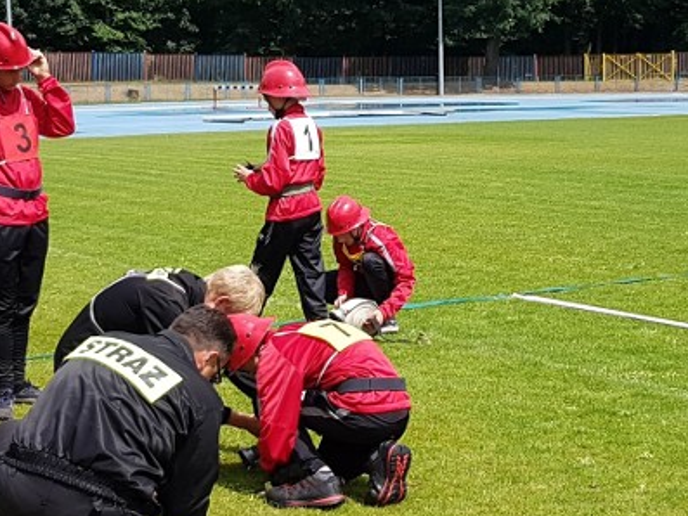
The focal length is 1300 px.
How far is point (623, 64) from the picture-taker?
73523 mm

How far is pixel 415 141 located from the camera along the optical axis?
32.0 metres

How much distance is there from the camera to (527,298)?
11.0m

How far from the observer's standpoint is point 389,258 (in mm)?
9465

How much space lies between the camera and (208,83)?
66.6 metres

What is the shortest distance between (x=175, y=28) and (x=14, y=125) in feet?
224

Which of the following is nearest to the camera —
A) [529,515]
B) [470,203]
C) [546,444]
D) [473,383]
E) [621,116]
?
[529,515]

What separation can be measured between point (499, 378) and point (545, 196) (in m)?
10.5

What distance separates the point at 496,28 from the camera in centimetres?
7081

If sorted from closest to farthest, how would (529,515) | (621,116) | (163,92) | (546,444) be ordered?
1. (529,515)
2. (546,444)
3. (621,116)
4. (163,92)

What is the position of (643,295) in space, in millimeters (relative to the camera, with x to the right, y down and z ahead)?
(2541, 316, 10990)

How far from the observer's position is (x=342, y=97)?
6763 cm

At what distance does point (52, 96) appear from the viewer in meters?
7.97

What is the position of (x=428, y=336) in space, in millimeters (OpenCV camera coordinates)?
(630, 585, 9636)

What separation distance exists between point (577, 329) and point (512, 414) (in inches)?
95.7

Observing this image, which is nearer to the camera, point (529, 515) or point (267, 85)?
point (529, 515)

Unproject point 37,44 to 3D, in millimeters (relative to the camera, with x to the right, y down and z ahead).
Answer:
(-15771, -10986, 68029)

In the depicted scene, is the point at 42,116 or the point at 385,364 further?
the point at 42,116

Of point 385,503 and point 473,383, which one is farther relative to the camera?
point 473,383

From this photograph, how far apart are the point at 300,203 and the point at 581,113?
40.7m

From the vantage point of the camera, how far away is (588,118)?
143ft

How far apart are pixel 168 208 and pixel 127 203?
1.00 meters

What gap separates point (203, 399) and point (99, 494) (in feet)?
1.57
